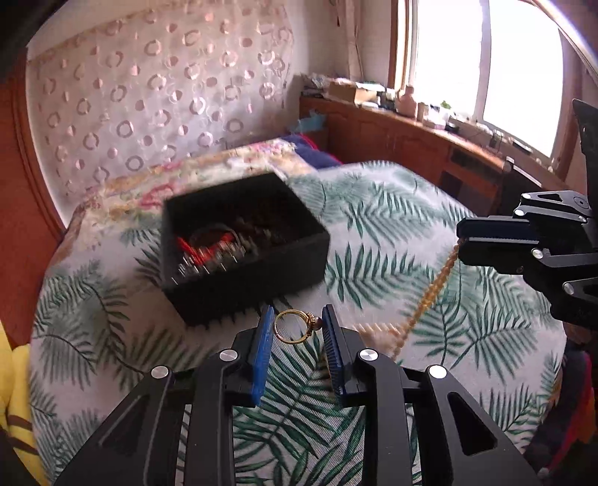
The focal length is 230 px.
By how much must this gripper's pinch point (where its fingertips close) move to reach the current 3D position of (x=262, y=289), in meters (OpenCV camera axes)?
(-0.028, -0.007, 0.044)

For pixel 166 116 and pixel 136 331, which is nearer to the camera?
pixel 136 331

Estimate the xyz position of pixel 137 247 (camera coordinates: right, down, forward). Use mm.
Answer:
(-202, -9, 237)

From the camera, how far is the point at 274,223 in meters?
0.246

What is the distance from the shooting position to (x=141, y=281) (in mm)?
201

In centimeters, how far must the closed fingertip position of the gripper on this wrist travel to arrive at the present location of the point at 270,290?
5.5

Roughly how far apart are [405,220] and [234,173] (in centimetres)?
92.9

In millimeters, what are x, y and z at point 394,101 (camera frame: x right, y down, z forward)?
(722, -1144, 1335)

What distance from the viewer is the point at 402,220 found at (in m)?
0.280

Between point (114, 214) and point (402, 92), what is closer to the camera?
point (114, 214)

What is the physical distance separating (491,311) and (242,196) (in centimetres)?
30.6

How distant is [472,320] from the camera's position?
17.2 centimetres

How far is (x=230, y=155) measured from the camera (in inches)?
46.97

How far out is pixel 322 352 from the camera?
161 mm

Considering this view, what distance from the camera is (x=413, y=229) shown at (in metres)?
0.267

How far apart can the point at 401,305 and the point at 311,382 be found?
0.343ft

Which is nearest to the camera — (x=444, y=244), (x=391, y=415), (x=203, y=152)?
(x=391, y=415)

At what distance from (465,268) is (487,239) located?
0.159 meters

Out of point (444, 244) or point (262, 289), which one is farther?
point (444, 244)

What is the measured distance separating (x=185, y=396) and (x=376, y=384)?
6.3 cm

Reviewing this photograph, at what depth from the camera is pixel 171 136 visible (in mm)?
1501

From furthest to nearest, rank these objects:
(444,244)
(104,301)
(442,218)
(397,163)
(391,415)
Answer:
(397,163) → (442,218) → (444,244) → (104,301) → (391,415)

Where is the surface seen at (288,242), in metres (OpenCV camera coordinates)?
(-0.010, -0.012, 0.221)

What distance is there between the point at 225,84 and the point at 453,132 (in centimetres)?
176.0

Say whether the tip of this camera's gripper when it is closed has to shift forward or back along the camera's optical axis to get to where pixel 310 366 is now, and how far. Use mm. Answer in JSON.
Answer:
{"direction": "forward", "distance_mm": 22}

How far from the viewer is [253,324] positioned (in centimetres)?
17.6

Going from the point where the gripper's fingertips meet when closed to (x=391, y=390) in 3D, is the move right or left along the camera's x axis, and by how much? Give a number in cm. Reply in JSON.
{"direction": "right", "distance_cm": 2.9}
